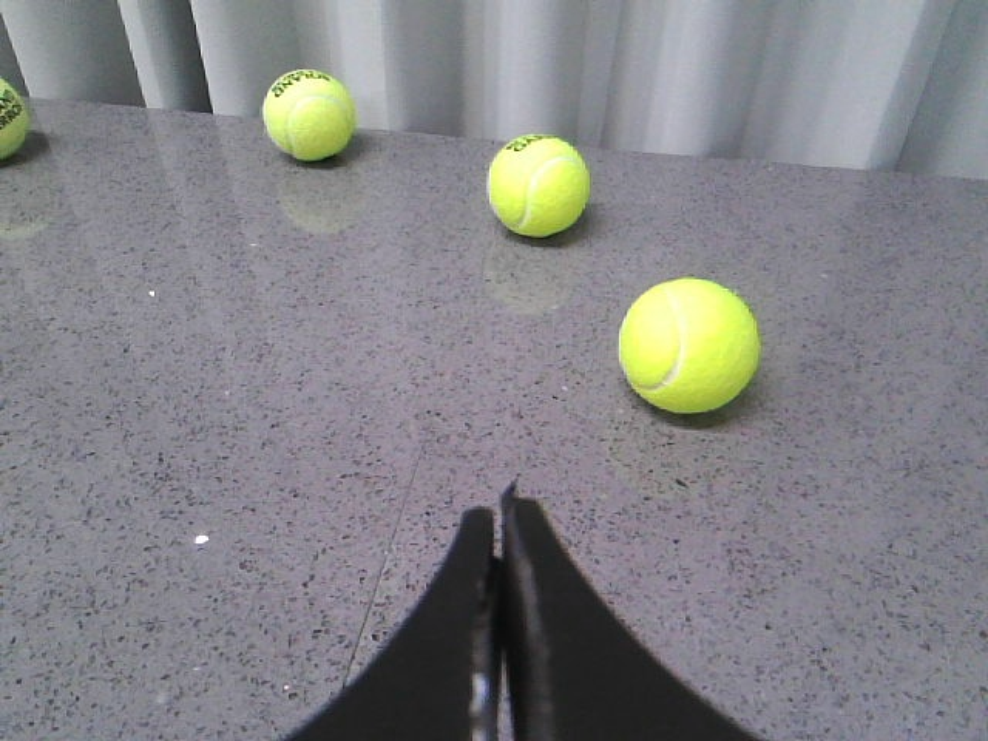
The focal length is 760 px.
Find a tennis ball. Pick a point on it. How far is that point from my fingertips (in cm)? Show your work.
Where the fingertips would meet: at (508, 561), depth: about 11.7 cm
Tennis ball: at (687, 343), depth: about 35.2 cm
Ahead = object depth - fingertip depth = 35.2 - 11.7 = 23.5 cm
Right of the fingertips: about 8.9 cm
Down from the fingertips: about -3.6 cm
Straight-line distance = sqrt(ahead^2 + right^2 + down^2) = sqrt(23.5^2 + 8.9^2 + (-3.6)^2) = 25.4 cm
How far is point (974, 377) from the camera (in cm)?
41.8
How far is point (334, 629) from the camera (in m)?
0.292
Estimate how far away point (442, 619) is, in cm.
8.1
